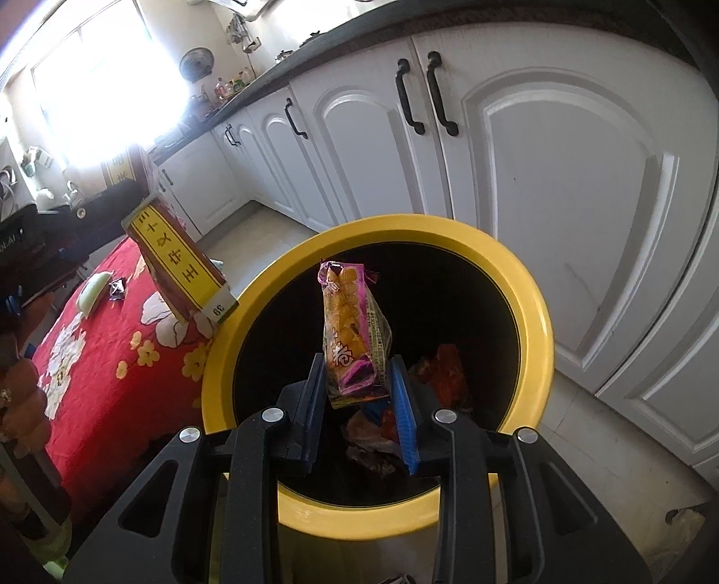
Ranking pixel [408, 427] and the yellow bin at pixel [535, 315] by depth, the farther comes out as the yellow bin at pixel [535, 315].
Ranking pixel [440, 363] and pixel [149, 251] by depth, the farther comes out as pixel [440, 363].
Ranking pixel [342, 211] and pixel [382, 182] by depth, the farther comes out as pixel [342, 211].
